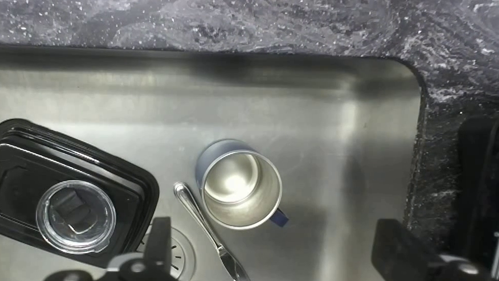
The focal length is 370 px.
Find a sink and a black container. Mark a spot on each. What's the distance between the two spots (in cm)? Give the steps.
Sink: at (318, 154), depth ~ 50.4 cm
Black container: at (7, 189), depth ~ 42.9 cm
Gap across the image ~ 38.1 cm
Depth gap = 50.4 - 42.9 = 7.5 cm
Distance = sqrt(gap across the image**2 + depth gap**2) = sqrt(38.1**2 + 7.5**2) = 38.8 cm
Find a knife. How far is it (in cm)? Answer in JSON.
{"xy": [219, 248], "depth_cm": 51.5}
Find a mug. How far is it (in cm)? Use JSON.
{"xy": [239, 185], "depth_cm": 49.5}
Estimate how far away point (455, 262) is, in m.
0.121
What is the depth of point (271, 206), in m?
0.429
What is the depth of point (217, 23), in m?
0.312
